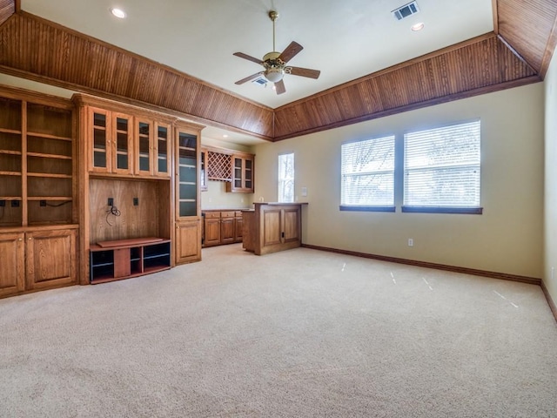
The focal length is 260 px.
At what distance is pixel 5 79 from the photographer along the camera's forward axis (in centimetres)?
356

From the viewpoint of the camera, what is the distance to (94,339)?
223 centimetres

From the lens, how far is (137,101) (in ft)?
14.9

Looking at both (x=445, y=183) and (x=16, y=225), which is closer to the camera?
(x=16, y=225)

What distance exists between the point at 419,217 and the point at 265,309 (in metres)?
3.41

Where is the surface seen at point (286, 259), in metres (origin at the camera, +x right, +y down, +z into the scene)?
(0.17, 1.00, 5.29)

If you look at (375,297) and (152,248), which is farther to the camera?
(152,248)

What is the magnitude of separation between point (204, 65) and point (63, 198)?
2948mm

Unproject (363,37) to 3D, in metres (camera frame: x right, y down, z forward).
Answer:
(1.18, -2.37, 3.66)

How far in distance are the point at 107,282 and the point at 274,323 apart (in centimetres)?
275

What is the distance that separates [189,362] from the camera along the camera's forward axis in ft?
6.22

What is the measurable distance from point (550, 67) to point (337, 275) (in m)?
3.71

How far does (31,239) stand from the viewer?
3.35 meters

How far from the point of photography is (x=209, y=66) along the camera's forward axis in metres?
4.40

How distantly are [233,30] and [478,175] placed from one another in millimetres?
4202

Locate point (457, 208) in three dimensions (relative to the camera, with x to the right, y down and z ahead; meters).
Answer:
(2.92, -0.01, 4.31)

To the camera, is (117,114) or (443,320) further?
(117,114)

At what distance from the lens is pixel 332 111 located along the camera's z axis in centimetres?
571

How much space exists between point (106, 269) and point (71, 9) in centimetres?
346

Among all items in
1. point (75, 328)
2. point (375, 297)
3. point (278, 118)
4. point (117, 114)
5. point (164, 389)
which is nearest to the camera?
point (164, 389)

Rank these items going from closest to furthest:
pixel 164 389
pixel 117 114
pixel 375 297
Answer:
pixel 164 389 → pixel 375 297 → pixel 117 114

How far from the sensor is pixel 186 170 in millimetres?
4895

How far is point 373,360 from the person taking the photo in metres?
1.92
